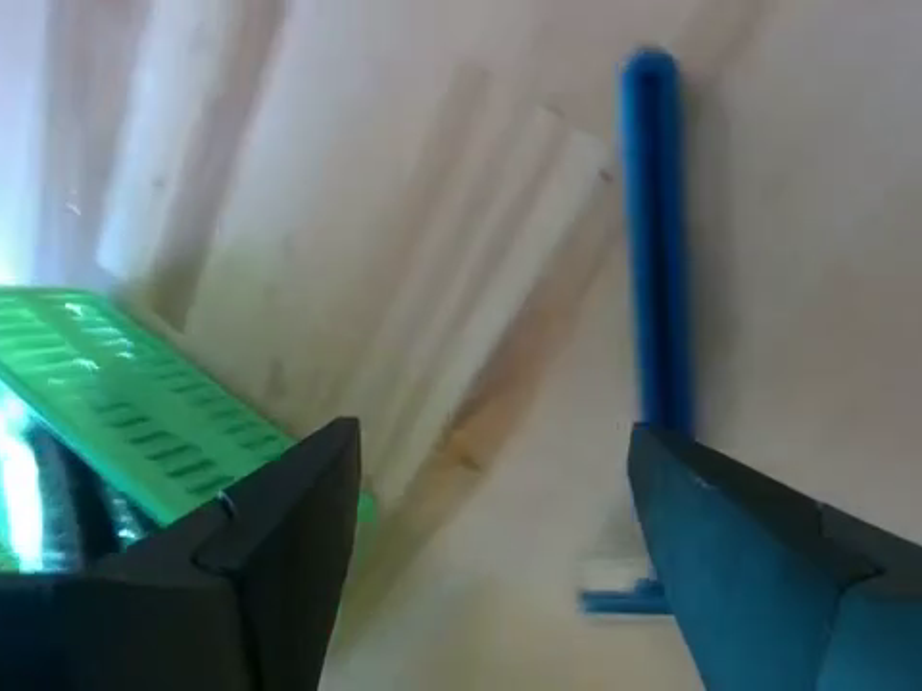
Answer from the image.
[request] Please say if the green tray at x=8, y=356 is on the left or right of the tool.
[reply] Left
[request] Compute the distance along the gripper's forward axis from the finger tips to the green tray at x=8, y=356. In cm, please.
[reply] 5.6 centimeters
